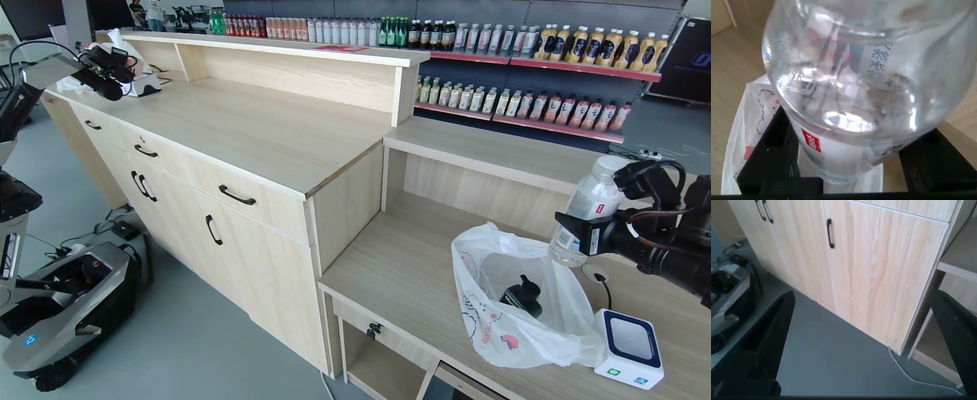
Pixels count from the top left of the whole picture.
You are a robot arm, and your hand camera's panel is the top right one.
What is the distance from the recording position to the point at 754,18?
18.76 inches

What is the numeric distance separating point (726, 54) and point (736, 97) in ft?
0.395

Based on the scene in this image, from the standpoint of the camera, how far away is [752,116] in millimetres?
325

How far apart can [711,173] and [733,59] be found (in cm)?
24.8

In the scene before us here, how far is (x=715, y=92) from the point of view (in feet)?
1.168

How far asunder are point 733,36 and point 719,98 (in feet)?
0.577

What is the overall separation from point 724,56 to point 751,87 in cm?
19.2

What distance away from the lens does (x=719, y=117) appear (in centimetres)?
33.5

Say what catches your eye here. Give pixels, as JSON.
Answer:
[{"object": "bag", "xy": [756, 138]}, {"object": "bottle", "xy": [873, 83]}]

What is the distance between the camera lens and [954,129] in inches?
15.72

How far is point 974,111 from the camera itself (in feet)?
1.116

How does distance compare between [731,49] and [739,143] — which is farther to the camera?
[731,49]

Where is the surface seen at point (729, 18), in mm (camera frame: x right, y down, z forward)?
(-307, -220, 455)

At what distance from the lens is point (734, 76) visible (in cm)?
38.2

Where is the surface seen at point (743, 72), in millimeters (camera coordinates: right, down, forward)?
(-229, -61, 390)

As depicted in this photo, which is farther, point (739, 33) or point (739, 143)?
point (739, 33)

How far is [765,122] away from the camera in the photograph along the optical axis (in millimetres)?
339

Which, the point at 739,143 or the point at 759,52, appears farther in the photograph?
the point at 759,52
